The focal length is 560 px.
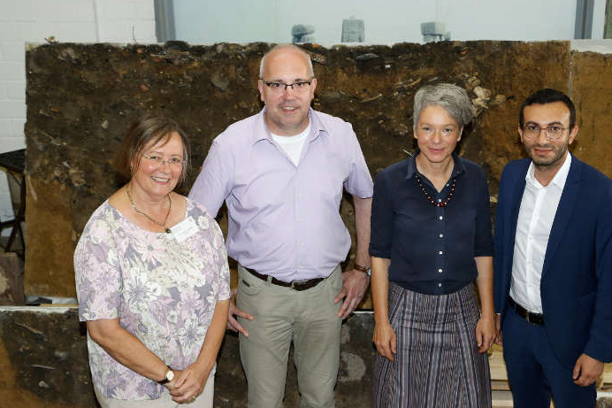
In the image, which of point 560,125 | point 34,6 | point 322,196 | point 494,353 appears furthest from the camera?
point 34,6

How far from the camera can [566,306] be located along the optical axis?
5.72 ft

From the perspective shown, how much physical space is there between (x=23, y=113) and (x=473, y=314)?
415 centimetres

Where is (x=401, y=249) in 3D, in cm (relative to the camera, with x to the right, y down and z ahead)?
(32, 15, 187)

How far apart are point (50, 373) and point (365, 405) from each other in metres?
1.47

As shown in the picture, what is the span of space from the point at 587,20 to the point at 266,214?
327cm

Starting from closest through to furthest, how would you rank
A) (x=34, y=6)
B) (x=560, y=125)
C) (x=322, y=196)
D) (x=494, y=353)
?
(x=560, y=125)
(x=322, y=196)
(x=494, y=353)
(x=34, y=6)

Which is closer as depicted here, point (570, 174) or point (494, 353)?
point (570, 174)

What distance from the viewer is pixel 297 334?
6.92 feet

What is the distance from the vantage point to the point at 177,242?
66.1 inches

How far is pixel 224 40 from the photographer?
4.30 m

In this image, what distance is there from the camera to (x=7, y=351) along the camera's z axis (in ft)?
8.79

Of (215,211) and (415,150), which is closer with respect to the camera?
(215,211)

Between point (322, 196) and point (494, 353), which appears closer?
point (322, 196)

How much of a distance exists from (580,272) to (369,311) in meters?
1.00

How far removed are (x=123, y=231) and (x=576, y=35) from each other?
3736 mm

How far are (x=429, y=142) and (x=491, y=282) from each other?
563mm

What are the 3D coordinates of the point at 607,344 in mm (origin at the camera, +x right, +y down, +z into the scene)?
(915, 428, 1691)

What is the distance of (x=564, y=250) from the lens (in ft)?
5.60

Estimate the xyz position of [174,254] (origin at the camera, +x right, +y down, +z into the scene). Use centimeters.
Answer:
(-38, 15, 166)

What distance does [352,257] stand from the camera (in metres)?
2.76

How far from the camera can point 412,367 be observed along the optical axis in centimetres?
191

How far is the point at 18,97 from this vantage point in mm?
4653
